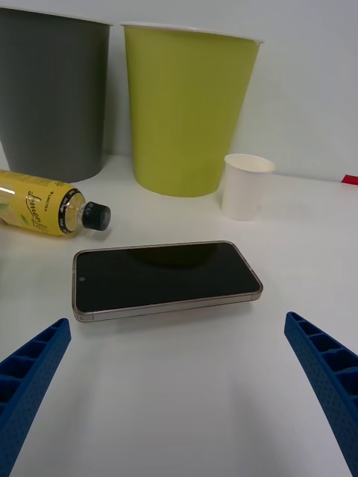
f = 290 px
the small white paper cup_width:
2.4in
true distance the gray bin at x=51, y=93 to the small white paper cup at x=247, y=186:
11.6in
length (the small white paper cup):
3.9in
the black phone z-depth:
10.2in
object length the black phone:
6.4in
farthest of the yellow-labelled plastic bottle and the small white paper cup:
the small white paper cup
